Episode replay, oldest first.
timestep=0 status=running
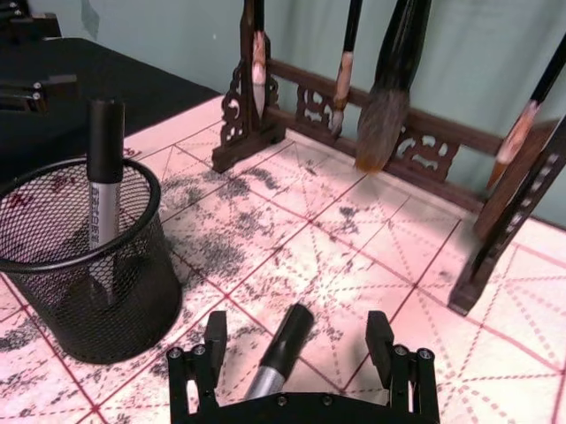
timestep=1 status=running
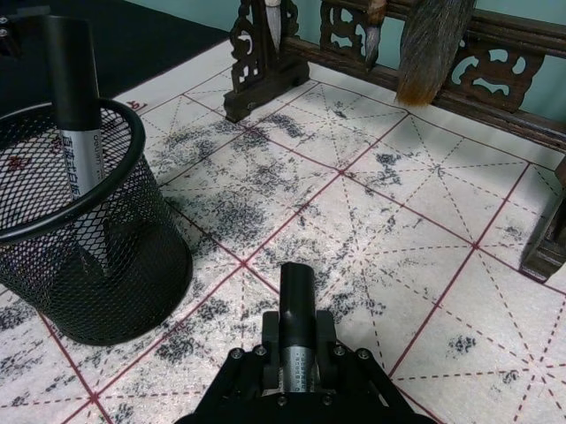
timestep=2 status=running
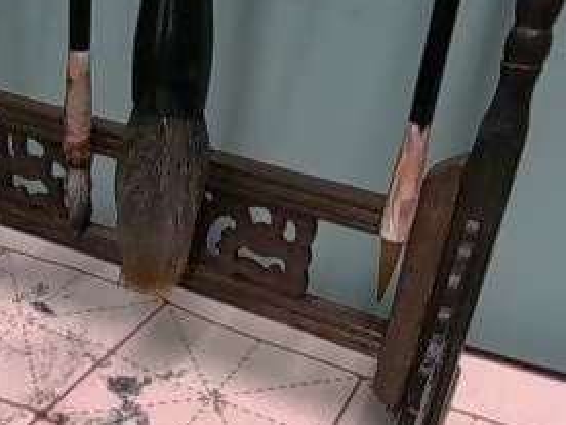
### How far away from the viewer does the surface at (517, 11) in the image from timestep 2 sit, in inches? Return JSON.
{"value_in": 9.3}

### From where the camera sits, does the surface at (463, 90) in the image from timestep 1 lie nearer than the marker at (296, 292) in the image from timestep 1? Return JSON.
{"value": false}

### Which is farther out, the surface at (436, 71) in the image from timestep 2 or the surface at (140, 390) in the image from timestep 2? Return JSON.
{"value": "surface at (140, 390) in the image from timestep 2"}

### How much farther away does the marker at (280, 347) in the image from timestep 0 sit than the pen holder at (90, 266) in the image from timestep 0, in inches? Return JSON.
{"value_in": 1.8}

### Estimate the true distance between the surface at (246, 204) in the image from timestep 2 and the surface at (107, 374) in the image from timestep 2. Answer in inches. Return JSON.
{"value_in": 4.1}

